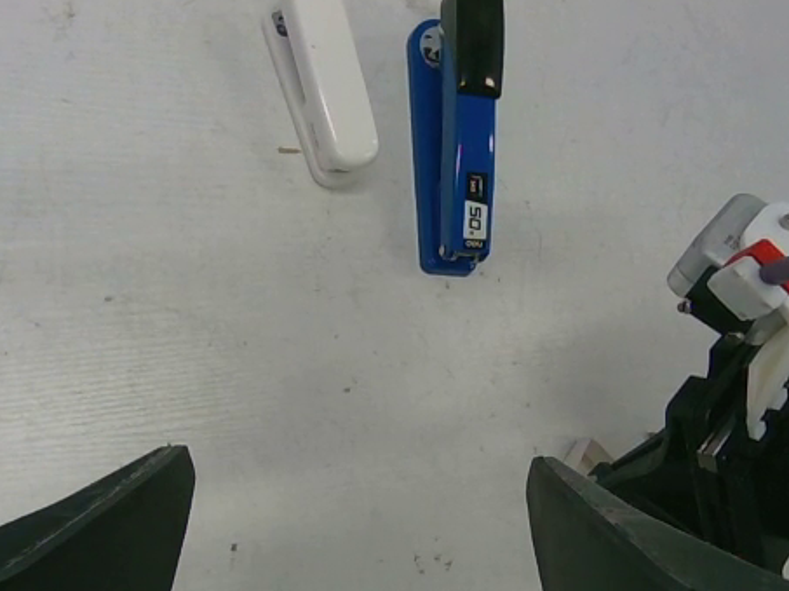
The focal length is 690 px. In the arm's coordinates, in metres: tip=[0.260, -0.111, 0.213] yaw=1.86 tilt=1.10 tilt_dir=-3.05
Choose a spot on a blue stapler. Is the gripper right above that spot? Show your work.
Blue stapler: at (455, 51)
Spot straight below the gripper: (231, 490)
Offset right in the picture ≈ 0.094 m
Offset up in the picture ≈ 0.220 m
Picture right, in the arm's axes = (cos(yaw), sin(yaw)) = (cos(1.86), sin(1.86)) = (-0.285, 0.958)
Picture up, in the arm's axes = (-sin(yaw), cos(yaw)) = (-0.958, -0.285)
Move = offset right × picture right + offset up × picture up = 0.094 × (-0.285, 0.958) + 0.220 × (-0.958, -0.285) = (-0.238, 0.027) m
Goal = tip + move = (0.260, -0.111) + (-0.238, 0.027) = (0.022, -0.084) m
Length of the move = √((-0.238)² + 0.027²) = 0.240 m
Lined up (within 0.02 m)? 0.240 ≥ 0.02, so no
